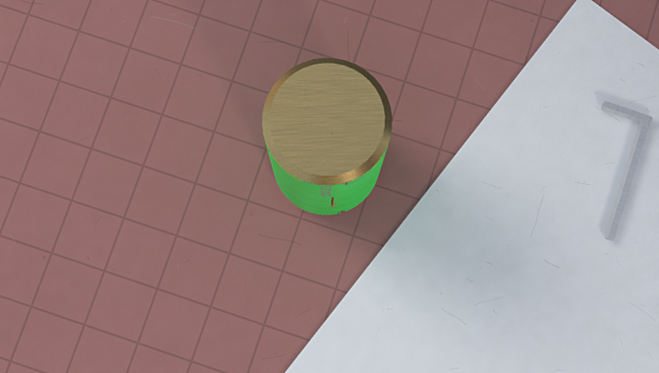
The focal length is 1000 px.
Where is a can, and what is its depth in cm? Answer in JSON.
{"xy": [326, 134], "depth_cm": 50.0}
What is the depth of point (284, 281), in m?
0.61
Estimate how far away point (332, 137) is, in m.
0.50
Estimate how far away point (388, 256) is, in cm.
61.1
